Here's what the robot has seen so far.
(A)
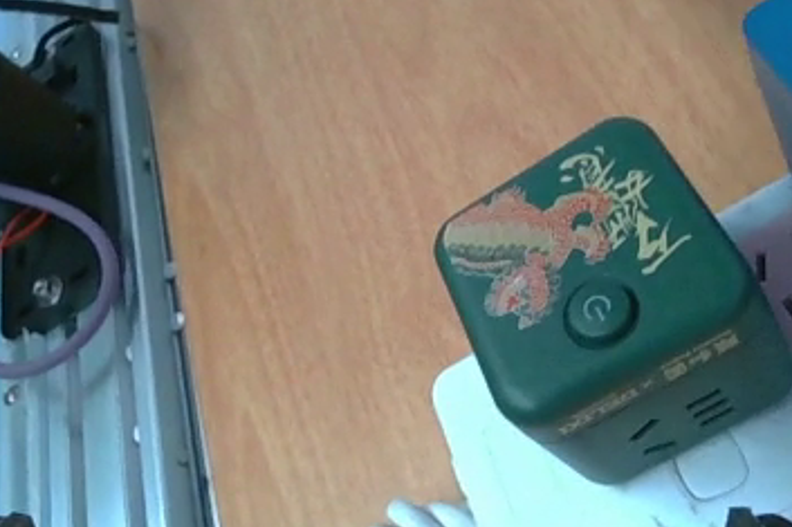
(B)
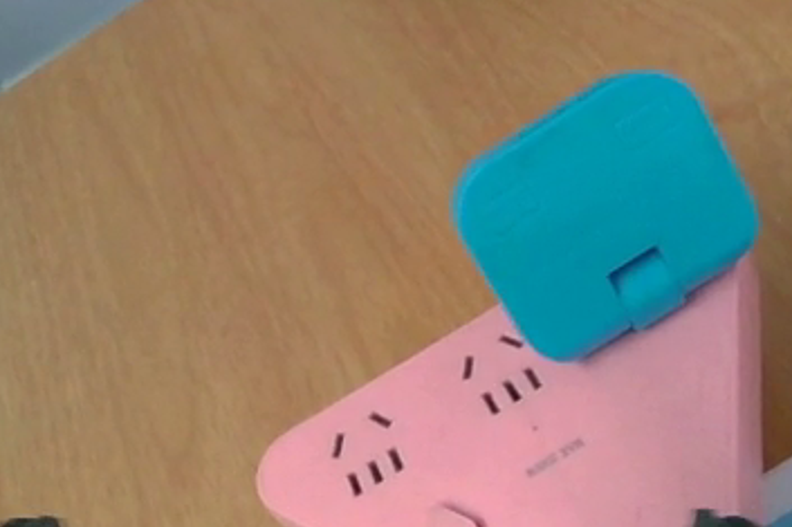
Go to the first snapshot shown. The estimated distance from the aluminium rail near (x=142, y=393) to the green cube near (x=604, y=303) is 243 mm.
